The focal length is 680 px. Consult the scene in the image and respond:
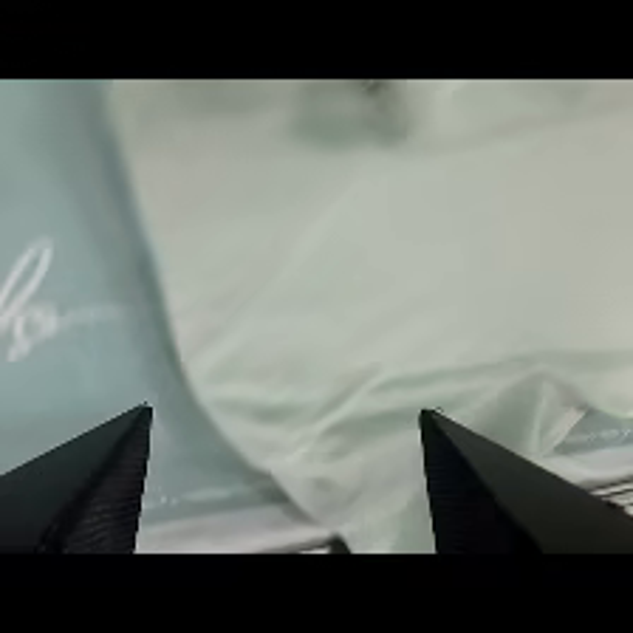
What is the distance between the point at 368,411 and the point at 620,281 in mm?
141

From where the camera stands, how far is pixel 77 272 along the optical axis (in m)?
0.216

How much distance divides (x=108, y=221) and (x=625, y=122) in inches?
7.77

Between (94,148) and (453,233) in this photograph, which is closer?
(94,148)

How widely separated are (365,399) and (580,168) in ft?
0.448

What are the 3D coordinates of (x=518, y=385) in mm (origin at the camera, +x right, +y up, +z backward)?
(121, -32, -368)

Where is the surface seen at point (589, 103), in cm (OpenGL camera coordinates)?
(10.7, 8.2, -24.7)

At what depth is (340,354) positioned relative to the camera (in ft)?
0.954

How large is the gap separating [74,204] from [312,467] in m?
0.194

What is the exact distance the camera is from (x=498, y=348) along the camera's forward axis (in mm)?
336

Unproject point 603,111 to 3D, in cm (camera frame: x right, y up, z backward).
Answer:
(11.5, 8.1, -25.3)

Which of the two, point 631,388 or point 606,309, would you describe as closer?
point 606,309

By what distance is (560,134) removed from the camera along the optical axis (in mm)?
253

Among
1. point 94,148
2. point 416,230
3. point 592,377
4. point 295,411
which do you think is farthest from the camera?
point 592,377

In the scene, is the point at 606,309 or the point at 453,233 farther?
the point at 606,309

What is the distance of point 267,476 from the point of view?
0.334 m

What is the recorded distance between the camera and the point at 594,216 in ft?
0.967

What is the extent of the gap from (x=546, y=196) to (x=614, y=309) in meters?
0.111

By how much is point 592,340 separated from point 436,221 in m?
0.159

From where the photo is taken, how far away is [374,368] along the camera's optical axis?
30.7cm

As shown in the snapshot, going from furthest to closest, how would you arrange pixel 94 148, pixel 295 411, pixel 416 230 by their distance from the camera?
pixel 295 411
pixel 416 230
pixel 94 148

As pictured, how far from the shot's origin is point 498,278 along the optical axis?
0.297m

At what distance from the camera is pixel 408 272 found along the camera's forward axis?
27.2 cm
